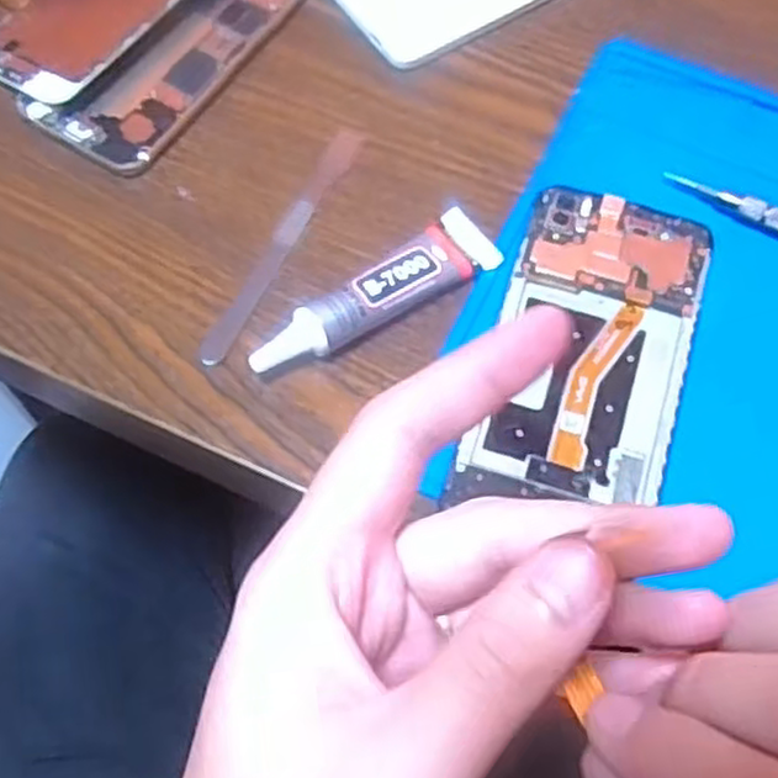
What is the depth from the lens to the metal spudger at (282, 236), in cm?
34.4
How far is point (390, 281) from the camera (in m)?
0.32
